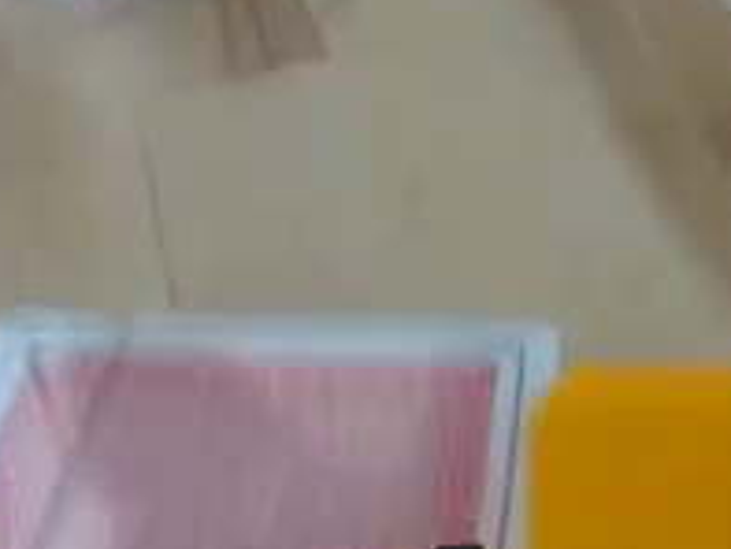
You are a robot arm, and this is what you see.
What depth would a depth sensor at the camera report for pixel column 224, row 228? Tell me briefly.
About 244 millimetres.
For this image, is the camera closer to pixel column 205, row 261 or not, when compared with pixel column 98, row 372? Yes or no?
No.
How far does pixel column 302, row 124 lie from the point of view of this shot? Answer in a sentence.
The camera is 264 millimetres from pixel column 302, row 124.
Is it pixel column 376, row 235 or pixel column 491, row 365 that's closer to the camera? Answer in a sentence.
Pixel column 491, row 365 is closer to the camera.
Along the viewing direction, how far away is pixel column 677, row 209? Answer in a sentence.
It's about 227 millimetres away.
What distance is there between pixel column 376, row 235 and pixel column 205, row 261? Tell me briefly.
Best guess: 32 millimetres.
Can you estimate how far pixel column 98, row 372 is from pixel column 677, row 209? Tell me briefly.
Roughly 108 millimetres in a straight line.
